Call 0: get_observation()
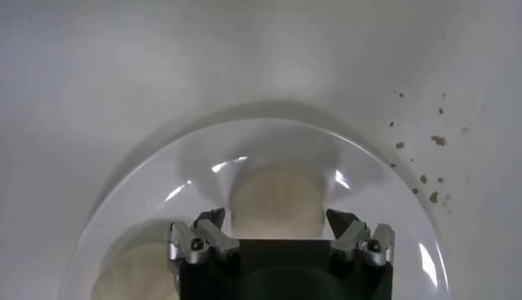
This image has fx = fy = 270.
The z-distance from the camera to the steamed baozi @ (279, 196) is 233 millimeters.
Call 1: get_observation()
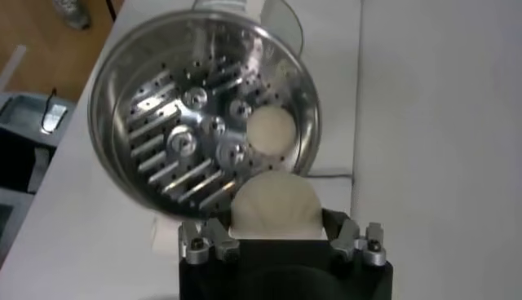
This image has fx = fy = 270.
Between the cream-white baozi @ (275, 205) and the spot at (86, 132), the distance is 464 millimeters.
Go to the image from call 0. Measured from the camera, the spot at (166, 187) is 222 millimeters away.
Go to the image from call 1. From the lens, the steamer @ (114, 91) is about 368 millimeters away.
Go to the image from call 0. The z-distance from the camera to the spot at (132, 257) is 197 millimeters.
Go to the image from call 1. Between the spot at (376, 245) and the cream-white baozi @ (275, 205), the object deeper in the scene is the cream-white baozi @ (275, 205).
